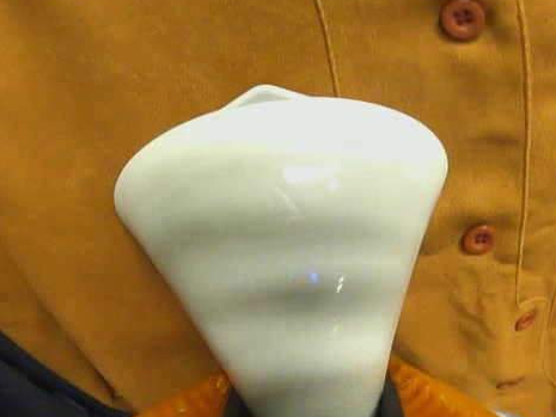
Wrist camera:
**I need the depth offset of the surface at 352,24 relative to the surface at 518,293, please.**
-0.059 m

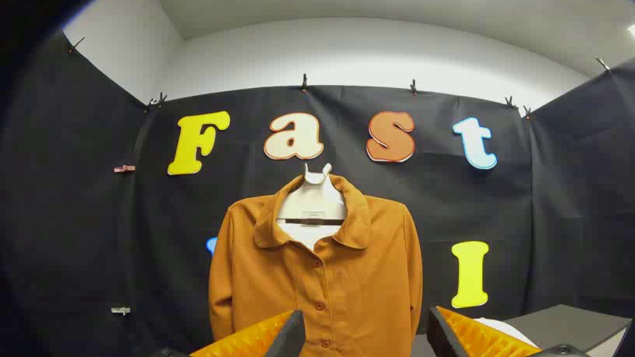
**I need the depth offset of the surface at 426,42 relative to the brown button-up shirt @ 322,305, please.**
0.927 m

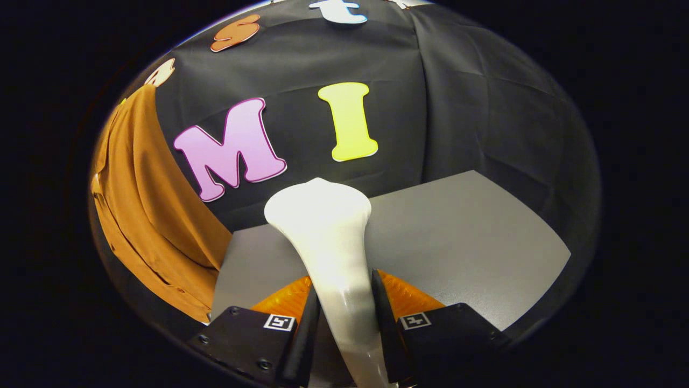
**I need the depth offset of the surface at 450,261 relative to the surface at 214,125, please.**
-0.240 m

